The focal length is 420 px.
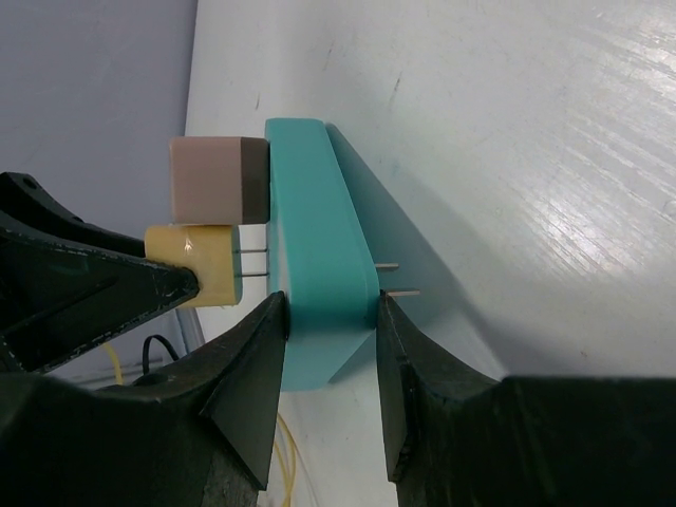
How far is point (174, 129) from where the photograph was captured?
1.743 feet

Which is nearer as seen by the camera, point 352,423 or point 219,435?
point 219,435

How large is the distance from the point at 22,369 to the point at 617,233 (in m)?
0.235

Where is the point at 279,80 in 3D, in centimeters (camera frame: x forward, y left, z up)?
(27.6, 4.5, 11.4)

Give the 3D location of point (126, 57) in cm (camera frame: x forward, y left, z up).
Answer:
(45.6, 24.5, 21.6)

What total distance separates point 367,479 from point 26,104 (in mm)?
505

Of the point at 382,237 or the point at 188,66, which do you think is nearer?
the point at 382,237

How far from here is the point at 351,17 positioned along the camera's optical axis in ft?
0.655

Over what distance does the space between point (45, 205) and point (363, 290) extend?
192mm

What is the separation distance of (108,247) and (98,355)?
60.9 cm

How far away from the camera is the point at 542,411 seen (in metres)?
0.032

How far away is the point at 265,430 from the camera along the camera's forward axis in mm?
107

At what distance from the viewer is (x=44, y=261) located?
190 millimetres

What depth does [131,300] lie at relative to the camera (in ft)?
0.652

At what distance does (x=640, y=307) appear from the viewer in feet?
0.333

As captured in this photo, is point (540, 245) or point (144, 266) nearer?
point (540, 245)

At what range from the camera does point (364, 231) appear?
0.660 feet

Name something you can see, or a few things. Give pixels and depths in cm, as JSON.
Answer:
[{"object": "table", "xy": [527, 158], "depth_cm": 12.5}]
